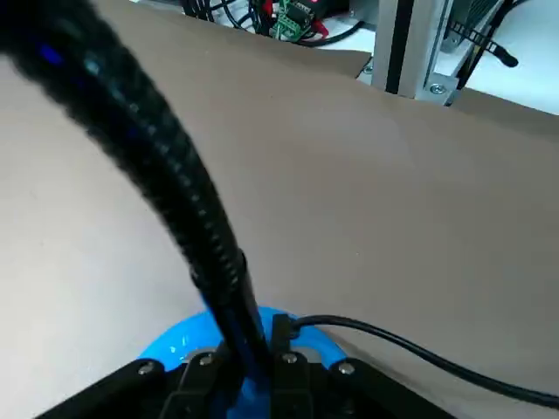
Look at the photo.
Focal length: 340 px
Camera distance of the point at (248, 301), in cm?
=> 7.9 cm.
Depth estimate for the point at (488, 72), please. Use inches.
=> 11.6 in.
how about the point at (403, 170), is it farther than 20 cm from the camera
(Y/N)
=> Y.
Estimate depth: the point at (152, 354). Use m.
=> 0.171 m.
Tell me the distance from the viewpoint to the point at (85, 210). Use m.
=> 0.261 m.
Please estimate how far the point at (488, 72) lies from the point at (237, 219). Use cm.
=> 25.4 cm.
